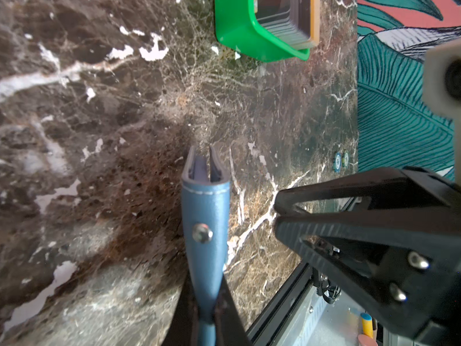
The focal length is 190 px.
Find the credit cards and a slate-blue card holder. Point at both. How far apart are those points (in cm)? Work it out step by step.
Credit cards: at (283, 21), depth ≈ 14.0 cm
Slate-blue card holder: at (204, 215), depth ≈ 6.2 cm
Gap in the image plane ≈ 12.7 cm
Depth gap = 14.0 − 6.2 = 7.8 cm
Total distance = √(gap in the image plane² + depth gap²) = √(12.7² + 7.8²) = 14.9 cm
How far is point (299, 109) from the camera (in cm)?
26.6
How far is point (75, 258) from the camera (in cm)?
10.0
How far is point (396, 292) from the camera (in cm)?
10.2
